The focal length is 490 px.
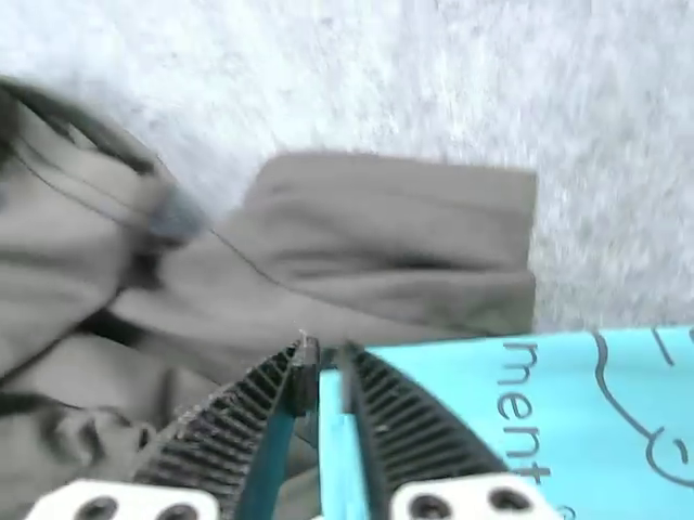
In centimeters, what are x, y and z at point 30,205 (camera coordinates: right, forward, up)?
(-11.7, 19.0, 1.9)

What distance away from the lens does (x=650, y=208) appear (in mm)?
197

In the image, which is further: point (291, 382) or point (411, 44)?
point (411, 44)

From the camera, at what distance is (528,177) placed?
0.19m

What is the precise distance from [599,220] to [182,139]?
171mm

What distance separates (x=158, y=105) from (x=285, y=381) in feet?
0.48

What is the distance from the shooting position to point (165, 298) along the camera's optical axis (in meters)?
0.20

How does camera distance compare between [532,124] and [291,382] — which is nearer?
[291,382]

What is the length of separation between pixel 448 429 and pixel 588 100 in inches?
6.45

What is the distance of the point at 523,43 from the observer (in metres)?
0.20

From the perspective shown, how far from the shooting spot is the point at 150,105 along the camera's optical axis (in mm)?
203

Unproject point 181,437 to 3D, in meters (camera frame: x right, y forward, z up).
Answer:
(-0.027, 0.086, -0.032)

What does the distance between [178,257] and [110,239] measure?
1.02 inches

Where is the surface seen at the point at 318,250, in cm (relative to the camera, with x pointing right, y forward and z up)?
(-0.7, 19.4, 0.1)

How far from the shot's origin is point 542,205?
0.652 feet

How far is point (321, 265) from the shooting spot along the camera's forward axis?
0.20 metres

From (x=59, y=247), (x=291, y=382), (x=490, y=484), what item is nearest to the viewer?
(x=490, y=484)

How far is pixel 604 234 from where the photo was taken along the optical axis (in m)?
0.20

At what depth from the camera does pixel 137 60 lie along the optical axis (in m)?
0.20

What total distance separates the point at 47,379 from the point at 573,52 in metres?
0.24

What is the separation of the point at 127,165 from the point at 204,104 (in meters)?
0.04

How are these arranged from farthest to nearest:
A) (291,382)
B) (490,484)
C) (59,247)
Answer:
1. (59,247)
2. (291,382)
3. (490,484)
